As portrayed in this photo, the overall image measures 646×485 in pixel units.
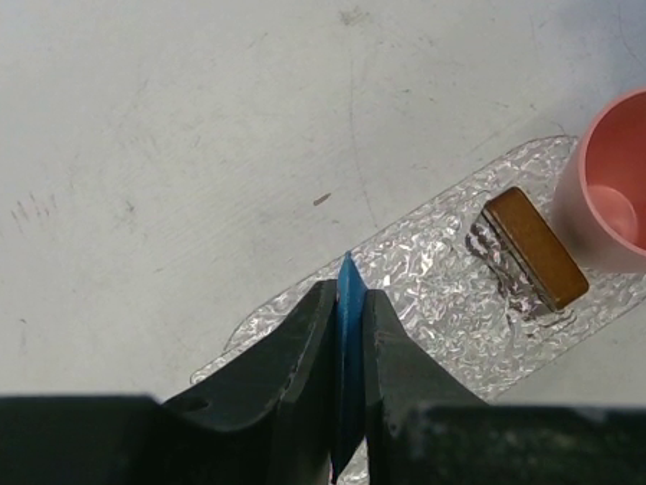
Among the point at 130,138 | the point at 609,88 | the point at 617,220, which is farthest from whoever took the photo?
the point at 130,138

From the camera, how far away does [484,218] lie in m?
0.271

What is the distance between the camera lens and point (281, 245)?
356 millimetres

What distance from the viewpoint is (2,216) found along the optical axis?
0.388m

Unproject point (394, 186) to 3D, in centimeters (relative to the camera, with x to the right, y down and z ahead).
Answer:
(4.5, -3.5, 35.3)

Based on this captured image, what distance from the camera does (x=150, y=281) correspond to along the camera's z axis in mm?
364

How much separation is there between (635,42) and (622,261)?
0.619 ft

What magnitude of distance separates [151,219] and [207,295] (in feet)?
0.208

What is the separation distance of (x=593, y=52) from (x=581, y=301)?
163mm

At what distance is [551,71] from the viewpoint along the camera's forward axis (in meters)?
0.353

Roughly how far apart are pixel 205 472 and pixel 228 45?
386 mm

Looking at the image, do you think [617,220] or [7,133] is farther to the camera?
[7,133]

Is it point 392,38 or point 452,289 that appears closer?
point 452,289

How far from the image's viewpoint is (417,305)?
13.13 inches

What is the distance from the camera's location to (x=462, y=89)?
1.179 ft

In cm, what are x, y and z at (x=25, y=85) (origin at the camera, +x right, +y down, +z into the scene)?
(-20.7, -10.9, 40.7)

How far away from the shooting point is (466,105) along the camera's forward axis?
35.7 centimetres

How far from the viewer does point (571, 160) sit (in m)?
0.245

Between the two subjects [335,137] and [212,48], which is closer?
[335,137]

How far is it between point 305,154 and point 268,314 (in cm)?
10.4

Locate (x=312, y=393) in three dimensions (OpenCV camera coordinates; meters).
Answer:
(-0.001, 0.021, 0.080)

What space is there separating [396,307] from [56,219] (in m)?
0.228

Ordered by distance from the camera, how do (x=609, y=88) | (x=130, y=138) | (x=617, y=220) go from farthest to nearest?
(x=130, y=138) → (x=609, y=88) → (x=617, y=220)
